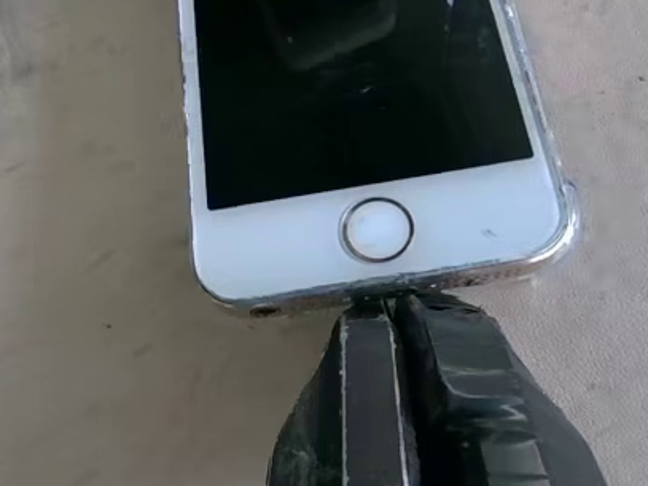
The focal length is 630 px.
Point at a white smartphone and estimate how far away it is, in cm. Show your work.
Location: (368, 145)
Edge pixels: (185, 101), (533, 79)
Size in the image = sqrt((533 - 185)^2 + (101 - 79)^2) = 349 px
Actual size: about 6.0 cm
Depth = focal length * actual size / size in the image = 630 * 6.0 / 349 = 10.8 cm
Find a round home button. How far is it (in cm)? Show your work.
Location: (376, 225)
Edge pixels: (341, 230), (413, 230)
Size in the image = 413 - 341 = 72 px
Actual size: about 1.1 cm
Depth = focal length * actual size / size in the image = 630 * 1.1 / 72 = 9.6 cm
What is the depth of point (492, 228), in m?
0.098
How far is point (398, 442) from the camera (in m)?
0.062
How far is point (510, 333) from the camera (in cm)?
10.4
